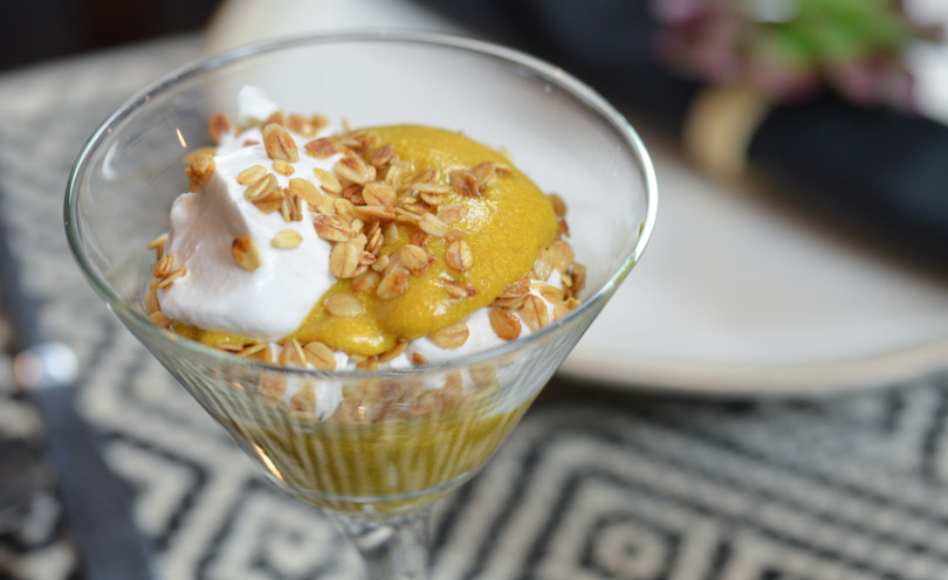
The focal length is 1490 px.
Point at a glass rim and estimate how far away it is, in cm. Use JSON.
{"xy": [339, 39], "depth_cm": 28.0}
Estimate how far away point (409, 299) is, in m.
0.231
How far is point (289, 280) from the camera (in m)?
0.230
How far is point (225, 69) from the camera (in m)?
0.277
